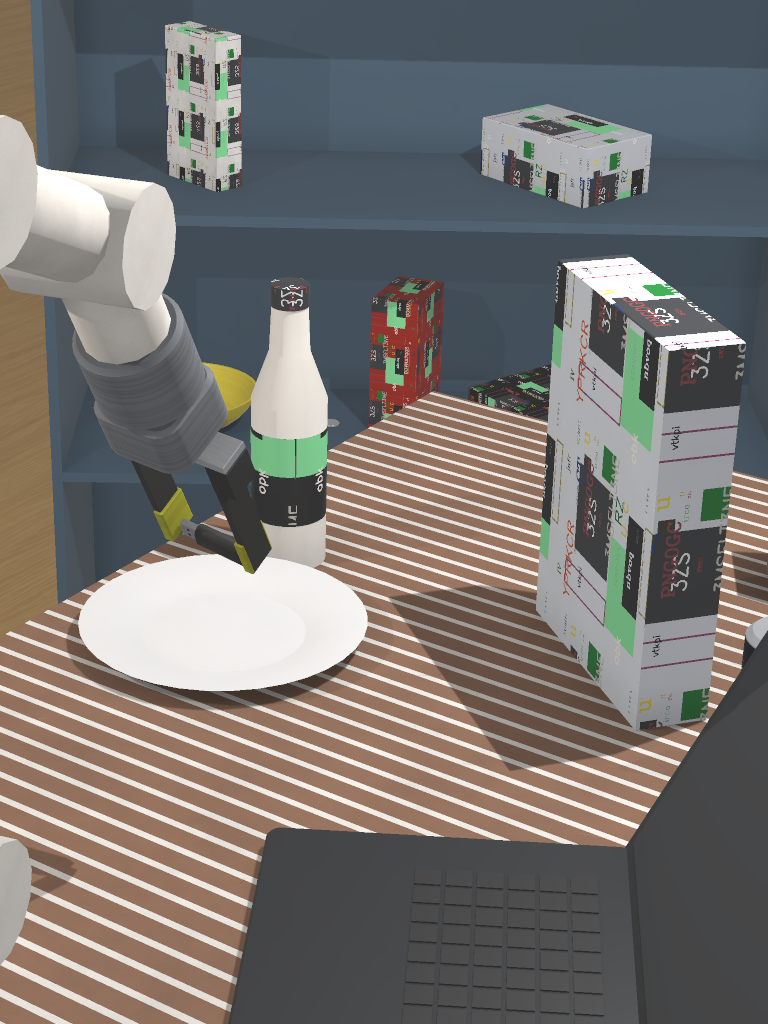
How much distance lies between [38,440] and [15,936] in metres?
2.45

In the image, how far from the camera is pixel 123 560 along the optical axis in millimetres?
2864

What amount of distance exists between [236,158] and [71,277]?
1.45 meters

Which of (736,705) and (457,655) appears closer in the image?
(736,705)

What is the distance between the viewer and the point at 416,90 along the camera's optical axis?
2594 millimetres

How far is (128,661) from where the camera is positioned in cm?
151.1

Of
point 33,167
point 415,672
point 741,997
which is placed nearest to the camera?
point 33,167

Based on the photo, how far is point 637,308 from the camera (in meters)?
1.41

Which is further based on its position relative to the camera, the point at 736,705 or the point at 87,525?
the point at 87,525

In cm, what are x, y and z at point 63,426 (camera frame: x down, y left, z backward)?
(-10.2, 38.2, -250.7)

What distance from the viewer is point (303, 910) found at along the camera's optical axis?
1247mm

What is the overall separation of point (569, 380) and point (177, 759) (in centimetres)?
38.8

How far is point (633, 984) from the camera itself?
1192mm

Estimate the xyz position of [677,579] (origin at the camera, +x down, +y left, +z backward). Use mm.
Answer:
(46, -198, -1422)

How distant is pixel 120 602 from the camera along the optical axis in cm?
159.5

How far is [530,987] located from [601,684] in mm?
366

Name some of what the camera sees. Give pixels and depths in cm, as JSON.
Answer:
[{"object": "plate", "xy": [222, 623], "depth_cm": 158.4}, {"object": "bottle", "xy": [290, 432], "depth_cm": 162.1}]

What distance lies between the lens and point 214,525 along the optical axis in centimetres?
174.6
